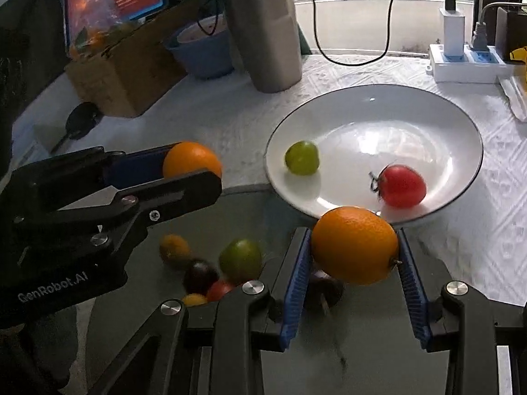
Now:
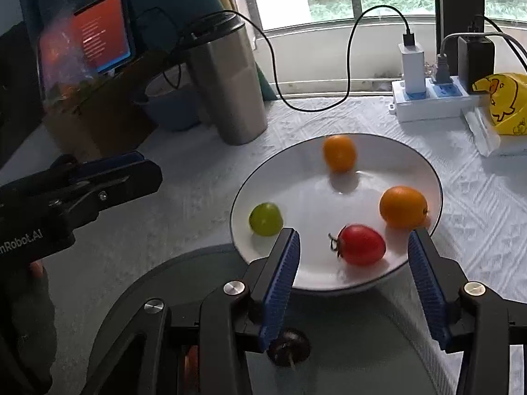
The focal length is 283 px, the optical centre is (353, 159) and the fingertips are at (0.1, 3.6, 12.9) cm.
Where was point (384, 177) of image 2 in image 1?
[424, 128]
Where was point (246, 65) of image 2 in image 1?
[287, 12]
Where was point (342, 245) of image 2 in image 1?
[384, 183]
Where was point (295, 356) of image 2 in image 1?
[327, 297]
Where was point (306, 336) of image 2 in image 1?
[339, 279]
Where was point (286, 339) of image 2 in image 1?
[319, 278]
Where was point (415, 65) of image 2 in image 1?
[455, 28]
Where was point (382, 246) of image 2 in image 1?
[423, 189]
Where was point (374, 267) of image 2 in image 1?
[414, 209]
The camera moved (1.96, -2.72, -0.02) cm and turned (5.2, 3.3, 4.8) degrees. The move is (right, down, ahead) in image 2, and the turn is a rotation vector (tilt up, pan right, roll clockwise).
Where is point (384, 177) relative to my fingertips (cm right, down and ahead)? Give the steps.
In image 1: (424, 128)
Lens distortion: small
Corrected for the turn = (424, 128) rotated by (-5.2, -3.3, -4.8) degrees = (405, 149)
Disparity in y = 149 − 177 = -28 px
Pixels from centre = 149 − 159 = -10 px
Depth = (focal length × move down − pixels from centre × move ahead) / disparity = (283 × (-2.72) − (-10) × (-0.02)) / (-28) = (-769.76 − 0.2) / (-28) = -769.96 / (-28) = 27.5 cm
Right of the camera = (x − centre x) × depth / focal length = (384 − 353) × 27.5 / 283 = 3.0 cm
Down from the camera = (y − centre y) × depth / focal length = (177 − 159) × 27.5 / 283 = 1.7 cm
From the fingertips = (right, down, depth) − fingertips = (3.0, 1.7, 27.5) − (0.1, 3.6, 12.9) = (2.9, -1.9, 14.6) cm
Between the fingers? no
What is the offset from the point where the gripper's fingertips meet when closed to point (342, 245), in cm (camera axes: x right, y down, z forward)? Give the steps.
In image 1: (384, 183)
Lens distortion: too large to triangulate
Depth by eye ≈ 18.7 cm
Right of the camera = (x − centre x) × depth / focal length = (342 − 353) × 18.7 / 283 = -0.7 cm
Down from the camera = (y − centre y) × depth / focal length = (245 − 159) × 18.7 / 283 = 5.7 cm
From the fingertips = (right, down, depth) − fingertips = (-0.7, 5.7, 18.7) − (0.1, 3.6, 12.9) = (-0.8, 2.1, 5.8) cm
Between the fingers? no
